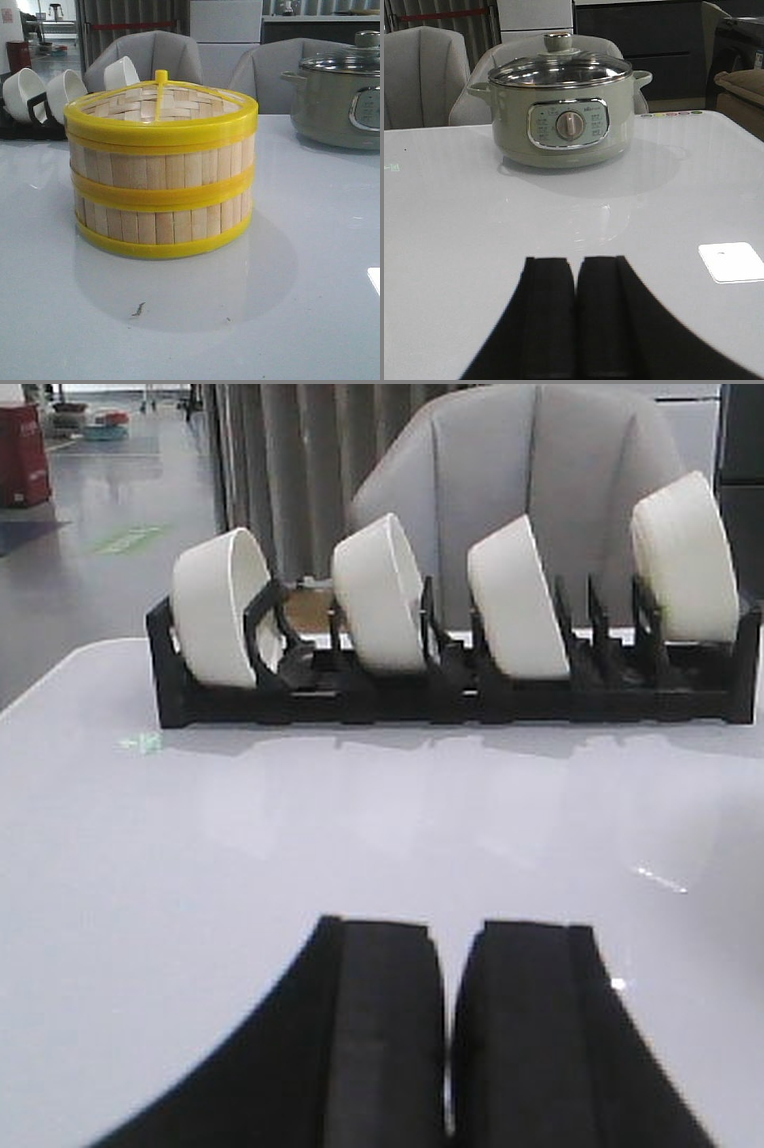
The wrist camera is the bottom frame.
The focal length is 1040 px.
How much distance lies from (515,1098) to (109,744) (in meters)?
0.651

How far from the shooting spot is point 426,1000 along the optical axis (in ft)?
0.322

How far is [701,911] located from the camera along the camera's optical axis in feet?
1.556

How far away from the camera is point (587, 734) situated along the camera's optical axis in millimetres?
680

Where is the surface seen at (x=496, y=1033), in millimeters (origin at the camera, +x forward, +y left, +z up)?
(92, -10, -24)

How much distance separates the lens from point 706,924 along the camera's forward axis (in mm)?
465

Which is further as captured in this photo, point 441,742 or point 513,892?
point 441,742

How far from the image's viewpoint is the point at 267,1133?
7.7 centimetres

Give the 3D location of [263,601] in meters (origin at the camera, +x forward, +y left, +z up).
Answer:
(0.758, 0.085, 0.119)

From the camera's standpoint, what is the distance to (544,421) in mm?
1496

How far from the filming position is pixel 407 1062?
0.292 feet

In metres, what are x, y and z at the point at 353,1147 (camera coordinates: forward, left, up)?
(0.078, 0.002, -0.029)

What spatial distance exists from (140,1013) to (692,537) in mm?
444

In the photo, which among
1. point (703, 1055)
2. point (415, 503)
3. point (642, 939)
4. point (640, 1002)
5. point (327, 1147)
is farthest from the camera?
point (415, 503)

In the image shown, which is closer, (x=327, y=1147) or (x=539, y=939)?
(x=327, y=1147)

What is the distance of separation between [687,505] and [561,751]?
0.179 m

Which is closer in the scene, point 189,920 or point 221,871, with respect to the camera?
point 189,920

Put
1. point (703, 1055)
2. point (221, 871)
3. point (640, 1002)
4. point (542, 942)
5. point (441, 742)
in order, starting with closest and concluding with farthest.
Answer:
point (542, 942), point (703, 1055), point (640, 1002), point (221, 871), point (441, 742)

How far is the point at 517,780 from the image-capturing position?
62.1 cm

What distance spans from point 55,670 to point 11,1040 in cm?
48.5

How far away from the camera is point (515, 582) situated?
66.5cm

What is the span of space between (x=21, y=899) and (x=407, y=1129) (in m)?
0.476

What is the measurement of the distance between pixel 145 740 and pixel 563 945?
628mm
